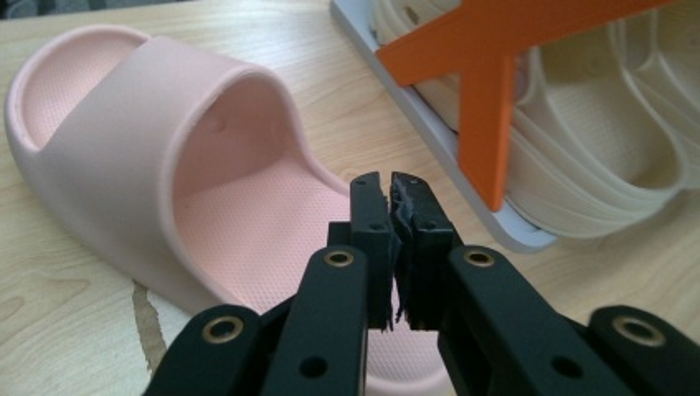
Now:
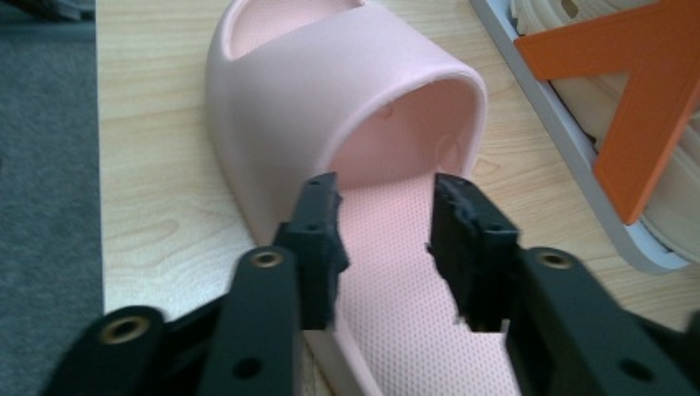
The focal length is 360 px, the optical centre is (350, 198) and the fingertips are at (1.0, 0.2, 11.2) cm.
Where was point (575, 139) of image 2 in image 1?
[439, 136]
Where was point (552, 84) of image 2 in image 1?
[416, 89]
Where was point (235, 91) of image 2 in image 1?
[56, 176]
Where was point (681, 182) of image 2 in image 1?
[525, 162]
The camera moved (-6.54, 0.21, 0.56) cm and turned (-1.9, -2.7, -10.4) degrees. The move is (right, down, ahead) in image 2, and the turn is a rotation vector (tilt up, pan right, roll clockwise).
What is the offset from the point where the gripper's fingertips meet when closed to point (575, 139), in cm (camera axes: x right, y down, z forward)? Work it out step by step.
Match in image 1: (439, 136)
Lens distortion: small
With the camera's turn undone = (439, 136) rotated by (1.9, 2.7, 10.4) degrees = (469, 142)
Parallax in x = 469 − 575 = -106 px
Pixels from centre = 469 − 350 = 119 px
Depth = (focal length × move right − pixels from centre × move ahead) / parallax = (360 × (-6.54) − 119 × 0.56) / (-106) = (-2354.4 − 66.64) / (-106) = -2421.04 / (-106) = 22.8 cm
Right of the camera ≈ 14.4 cm
Down from the camera ≈ -3.8 cm
From the fingertips = (right, down, depth) − fingertips = (14.4, -3.8, 22.8) − (1.0, 0.2, 11.2) = (13.4, -4.0, 11.6) cm
Between the fingers? no
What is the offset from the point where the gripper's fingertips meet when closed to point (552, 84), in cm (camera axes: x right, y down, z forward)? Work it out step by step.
Match in image 1: (416, 89)
Lens distortion: small
With the camera's turn undone = (416, 89) rotated by (1.9, 2.7, 10.4) degrees = (455, 90)
Parallax in x = 455 − 552 = -97 px
Pixels from centre = 455 − 350 = 105 px
Depth = (focal length × move right − pixels from centre × move ahead) / parallax = (360 × (-6.54) − 105 × 0.56) / (-97) = (-2354.4 − 58.8) / (-97) = -2413.2 / (-97) = 24.9 cm
Right of the camera ≈ 14.2 cm
Down from the camera ≈ -7.9 cm
From the fingertips = (right, down, depth) − fingertips = (14.2, -7.9, 24.9) − (1.0, 0.2, 11.2) = (13.2, -8.1, 13.7) cm
Between the fingers? no
